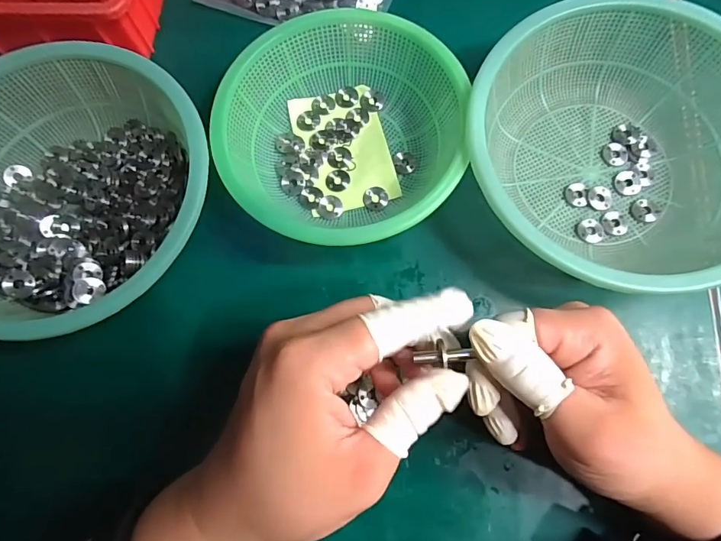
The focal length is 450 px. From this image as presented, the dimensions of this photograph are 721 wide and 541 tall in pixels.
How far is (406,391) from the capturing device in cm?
20.7

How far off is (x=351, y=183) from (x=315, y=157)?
0.03 m

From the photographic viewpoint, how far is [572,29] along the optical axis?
296 millimetres

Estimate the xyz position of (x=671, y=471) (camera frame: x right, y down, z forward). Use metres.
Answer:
(0.139, 0.089, 0.210)

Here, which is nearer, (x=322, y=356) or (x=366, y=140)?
(x=322, y=356)

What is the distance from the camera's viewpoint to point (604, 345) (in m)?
0.21

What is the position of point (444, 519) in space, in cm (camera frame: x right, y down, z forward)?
(4.9, 14.4, 27.4)

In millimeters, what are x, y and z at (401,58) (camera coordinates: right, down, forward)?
(29, -151, 315)

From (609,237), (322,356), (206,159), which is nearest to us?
(322,356)

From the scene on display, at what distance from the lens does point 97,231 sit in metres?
0.32

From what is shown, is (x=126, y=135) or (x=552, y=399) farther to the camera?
(x=126, y=135)

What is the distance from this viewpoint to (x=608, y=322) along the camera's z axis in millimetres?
219

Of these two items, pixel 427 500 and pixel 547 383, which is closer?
pixel 547 383

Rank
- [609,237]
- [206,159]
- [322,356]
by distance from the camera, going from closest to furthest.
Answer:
[322,356] → [206,159] → [609,237]

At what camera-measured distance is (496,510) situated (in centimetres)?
27.4

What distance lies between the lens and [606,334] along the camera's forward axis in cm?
21.4

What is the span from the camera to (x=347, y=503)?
19.3 centimetres

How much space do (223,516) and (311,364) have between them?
72 mm

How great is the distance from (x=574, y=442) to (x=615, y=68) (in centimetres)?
26.4

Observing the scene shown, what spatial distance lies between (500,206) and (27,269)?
304 mm

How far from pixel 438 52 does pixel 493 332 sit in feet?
0.62

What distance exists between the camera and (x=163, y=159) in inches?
12.71

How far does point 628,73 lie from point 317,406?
0.31m
